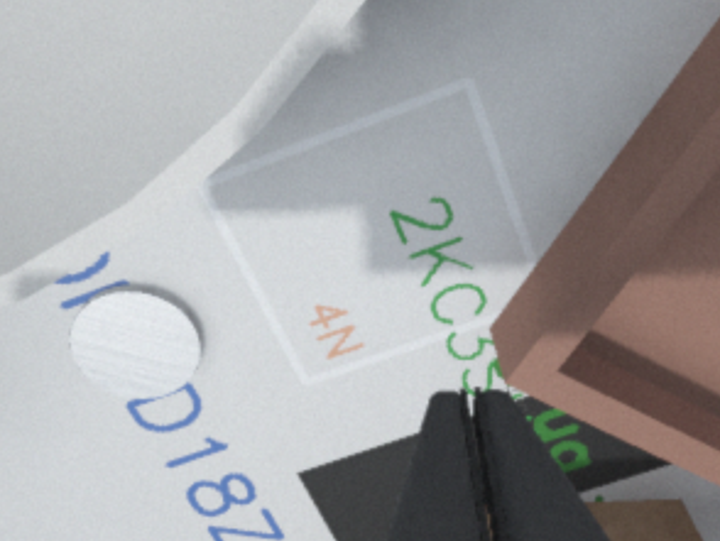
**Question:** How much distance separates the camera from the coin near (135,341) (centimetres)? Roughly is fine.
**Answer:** 13 centimetres.

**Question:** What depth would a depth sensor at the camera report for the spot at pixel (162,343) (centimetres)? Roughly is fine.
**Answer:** 13 centimetres.

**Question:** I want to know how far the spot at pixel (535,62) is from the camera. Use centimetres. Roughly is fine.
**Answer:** 11 centimetres.

